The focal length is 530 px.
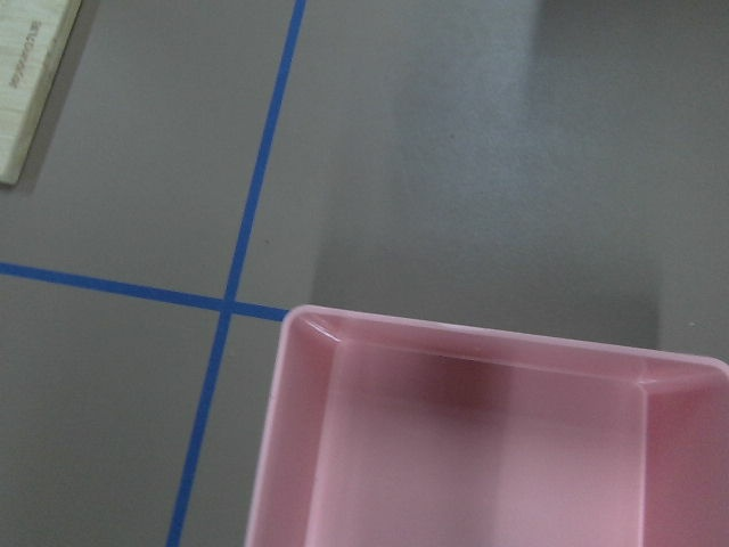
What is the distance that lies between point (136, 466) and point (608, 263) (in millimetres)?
393

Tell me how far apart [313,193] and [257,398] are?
170 millimetres

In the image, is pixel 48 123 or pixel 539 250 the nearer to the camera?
pixel 539 250

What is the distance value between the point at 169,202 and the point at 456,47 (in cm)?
27.9

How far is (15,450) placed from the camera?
429 millimetres

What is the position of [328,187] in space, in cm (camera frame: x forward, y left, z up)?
(43.6, 3.1, 7.0)

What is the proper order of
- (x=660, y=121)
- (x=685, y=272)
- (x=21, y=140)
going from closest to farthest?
(x=685, y=272)
(x=660, y=121)
(x=21, y=140)

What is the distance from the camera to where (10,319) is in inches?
17.91

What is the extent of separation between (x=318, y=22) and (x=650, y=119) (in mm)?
291

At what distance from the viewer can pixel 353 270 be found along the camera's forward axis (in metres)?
0.417

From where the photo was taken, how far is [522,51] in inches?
17.15

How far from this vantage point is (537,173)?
41.2 centimetres

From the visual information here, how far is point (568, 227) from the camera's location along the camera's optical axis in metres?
0.399

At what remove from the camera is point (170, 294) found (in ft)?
1.433

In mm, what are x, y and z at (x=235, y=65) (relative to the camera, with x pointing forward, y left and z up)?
(475, 118, 186)

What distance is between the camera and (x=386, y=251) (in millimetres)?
417

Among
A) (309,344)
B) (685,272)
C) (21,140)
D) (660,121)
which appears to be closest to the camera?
(309,344)

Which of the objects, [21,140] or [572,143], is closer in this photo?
[572,143]

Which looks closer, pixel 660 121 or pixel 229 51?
pixel 660 121

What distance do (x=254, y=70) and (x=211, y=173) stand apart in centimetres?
10.3

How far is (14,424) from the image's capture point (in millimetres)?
434

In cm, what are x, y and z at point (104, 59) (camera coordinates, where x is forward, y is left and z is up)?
(49.7, 24.8, 20.1)

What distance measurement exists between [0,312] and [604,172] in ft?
1.694
